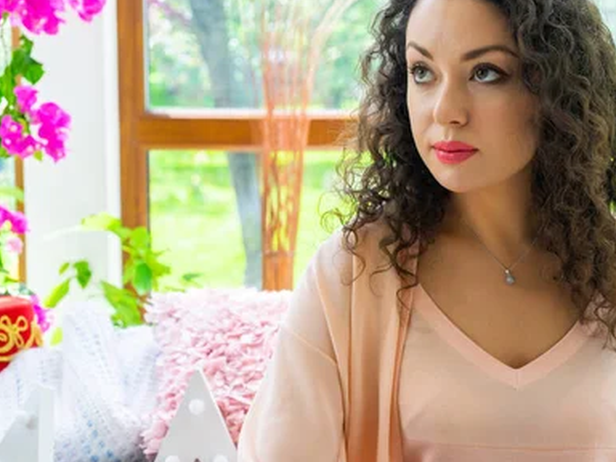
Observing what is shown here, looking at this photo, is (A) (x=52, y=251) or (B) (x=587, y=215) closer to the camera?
(B) (x=587, y=215)

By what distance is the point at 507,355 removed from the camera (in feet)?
4.09

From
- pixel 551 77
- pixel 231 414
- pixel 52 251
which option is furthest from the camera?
pixel 52 251

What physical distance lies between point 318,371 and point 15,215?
1082 millimetres

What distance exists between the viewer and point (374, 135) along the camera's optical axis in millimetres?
1366

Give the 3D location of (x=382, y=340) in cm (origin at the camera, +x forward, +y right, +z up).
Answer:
(127, 9, -13)

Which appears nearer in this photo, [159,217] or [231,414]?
[231,414]

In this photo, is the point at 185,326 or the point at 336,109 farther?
the point at 336,109

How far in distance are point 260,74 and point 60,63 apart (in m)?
0.52

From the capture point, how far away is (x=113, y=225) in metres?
2.59

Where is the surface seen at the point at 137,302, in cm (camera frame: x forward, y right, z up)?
(257, -41, -17)

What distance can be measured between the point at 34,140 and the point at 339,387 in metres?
1.01

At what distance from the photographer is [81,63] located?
107 inches

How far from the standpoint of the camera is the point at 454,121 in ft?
3.89

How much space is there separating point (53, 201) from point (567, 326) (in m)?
1.76

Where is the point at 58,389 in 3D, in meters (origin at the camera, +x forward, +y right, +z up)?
(1.68, -0.39, -0.25)

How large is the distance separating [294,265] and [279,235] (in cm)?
12

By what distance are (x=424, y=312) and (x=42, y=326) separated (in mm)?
1056

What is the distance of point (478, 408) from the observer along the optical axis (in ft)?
3.97

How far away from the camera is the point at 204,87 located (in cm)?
291

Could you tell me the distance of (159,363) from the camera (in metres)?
1.72

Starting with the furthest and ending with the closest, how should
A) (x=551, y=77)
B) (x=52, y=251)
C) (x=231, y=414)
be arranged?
(x=52, y=251), (x=231, y=414), (x=551, y=77)

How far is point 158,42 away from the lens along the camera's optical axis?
114 inches
